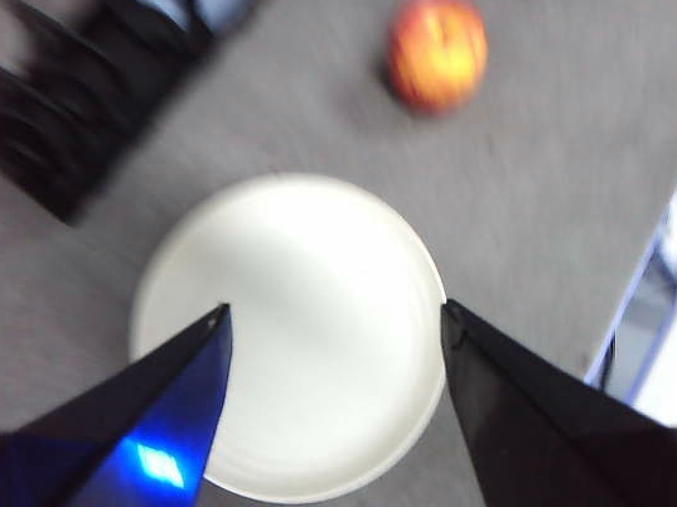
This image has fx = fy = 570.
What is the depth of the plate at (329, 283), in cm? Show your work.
Actual size: about 22.4 cm
Edge pixels: (214, 197), (383, 472)
Apparent size = sqrt((383 - 214)^2 + (472 - 197)^2) = 323 px
Depth = focal length * actual size / apparent size = 570 * 22.4 / 323 = 39.5 cm
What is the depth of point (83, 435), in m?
0.077
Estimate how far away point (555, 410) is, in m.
0.083
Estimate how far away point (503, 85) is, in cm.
46.6
